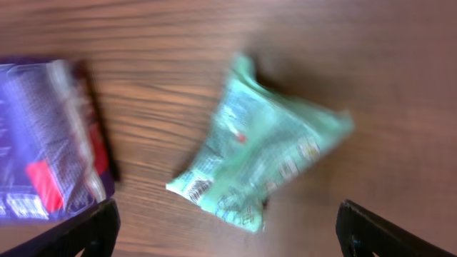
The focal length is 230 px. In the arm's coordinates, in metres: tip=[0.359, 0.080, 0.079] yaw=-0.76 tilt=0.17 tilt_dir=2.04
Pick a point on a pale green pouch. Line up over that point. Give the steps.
Pale green pouch: pixel (275, 132)
Going straight down, the gripper lands at: (241, 148)
Gap right in the image ≈ 0.019 m
Gap up in the image ≈ 0.014 m
Image right, in the arm's axes = (cos(yaw), sin(yaw)) = (cos(-0.76), sin(-0.76)) = (0.725, -0.689)
Image up, in the arm's axes = (-sin(yaw), cos(yaw)) = (0.689, 0.725)
Move = gap right × image right + gap up × image up = 0.019 × (0.725, -0.689) + 0.014 × (0.689, 0.725) = (0.023, -0.003) m
Goal = tip + move = (0.359, 0.080) + (0.023, -0.003) = (0.382, 0.077) m
Length of the move = √(0.023² + (-0.003)²) = 0.023 m
Lined up to begin with (within 0.02 m)? 0.023 ≥ 0.02, so no
